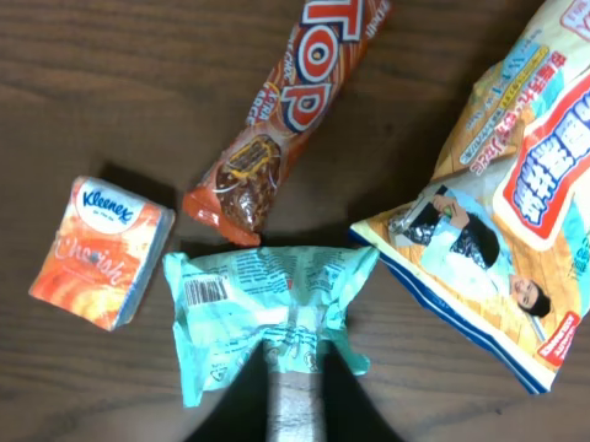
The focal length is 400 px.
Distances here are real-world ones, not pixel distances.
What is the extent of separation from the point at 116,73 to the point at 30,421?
0.729ft

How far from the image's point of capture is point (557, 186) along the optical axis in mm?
203

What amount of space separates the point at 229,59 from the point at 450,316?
0.196 metres

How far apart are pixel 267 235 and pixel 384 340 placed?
0.093m

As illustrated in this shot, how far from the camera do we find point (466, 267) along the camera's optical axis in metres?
0.195

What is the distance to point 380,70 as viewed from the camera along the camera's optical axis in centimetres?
24.1

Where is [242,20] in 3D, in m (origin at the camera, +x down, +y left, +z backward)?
(-0.124, 0.032, -0.244)

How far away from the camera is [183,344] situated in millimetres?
214

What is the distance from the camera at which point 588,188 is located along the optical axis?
20.5 centimetres

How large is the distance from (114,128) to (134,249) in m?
0.083

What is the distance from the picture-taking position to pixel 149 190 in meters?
0.243

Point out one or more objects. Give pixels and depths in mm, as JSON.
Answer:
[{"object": "teal packet", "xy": [252, 306], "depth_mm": 209}, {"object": "chocolate bar", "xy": [278, 135], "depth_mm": 219}, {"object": "orange tissue pack", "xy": [101, 251], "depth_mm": 212}, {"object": "printed barcode", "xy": [207, 291], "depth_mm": 213}, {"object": "large snack bag", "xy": [546, 184], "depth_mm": 203}]

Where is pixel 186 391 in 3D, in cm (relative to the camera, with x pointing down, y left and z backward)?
(9.2, 5.9, -21.4)

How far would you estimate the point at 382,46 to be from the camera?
24.1 centimetres

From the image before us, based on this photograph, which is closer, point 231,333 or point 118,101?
point 231,333

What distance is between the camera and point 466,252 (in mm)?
194
